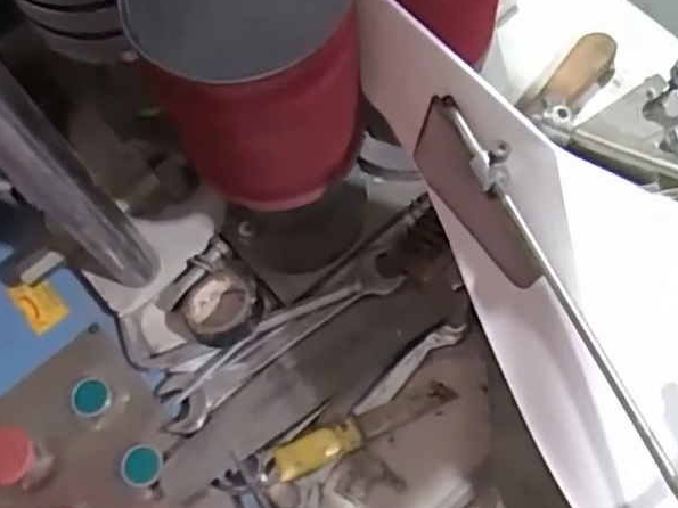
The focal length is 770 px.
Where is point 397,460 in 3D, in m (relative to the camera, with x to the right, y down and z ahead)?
(0.042, 0.147, 0.552)

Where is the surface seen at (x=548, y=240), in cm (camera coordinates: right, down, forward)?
(9.8, -0.6, 35.8)

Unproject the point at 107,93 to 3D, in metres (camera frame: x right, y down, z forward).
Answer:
(-0.177, -0.123, 0.591)

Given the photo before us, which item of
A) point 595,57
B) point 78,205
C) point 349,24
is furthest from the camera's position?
point 595,57

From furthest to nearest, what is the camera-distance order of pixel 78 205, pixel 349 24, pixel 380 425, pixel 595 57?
pixel 595 57 > pixel 380 425 > pixel 78 205 > pixel 349 24

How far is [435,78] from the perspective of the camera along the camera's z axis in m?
0.381

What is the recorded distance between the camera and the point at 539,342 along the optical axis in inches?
15.03

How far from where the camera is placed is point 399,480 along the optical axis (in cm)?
54.0

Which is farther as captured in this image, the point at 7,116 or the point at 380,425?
the point at 380,425

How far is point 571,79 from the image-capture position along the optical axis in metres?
0.626

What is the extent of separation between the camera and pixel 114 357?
58.9 centimetres

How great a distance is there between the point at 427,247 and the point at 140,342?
0.751 feet

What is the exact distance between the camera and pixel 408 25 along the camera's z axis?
36.8 centimetres

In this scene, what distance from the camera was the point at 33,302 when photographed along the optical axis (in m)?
0.601

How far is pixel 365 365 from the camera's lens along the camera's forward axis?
56.0 cm

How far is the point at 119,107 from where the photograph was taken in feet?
1.965

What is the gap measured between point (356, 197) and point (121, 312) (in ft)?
0.648

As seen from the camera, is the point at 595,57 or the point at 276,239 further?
the point at 595,57

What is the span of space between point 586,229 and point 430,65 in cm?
10.9

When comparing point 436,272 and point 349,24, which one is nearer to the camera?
point 349,24

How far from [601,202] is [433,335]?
0.768ft

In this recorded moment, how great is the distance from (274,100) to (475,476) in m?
0.310

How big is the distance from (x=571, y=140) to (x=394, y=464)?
284 mm
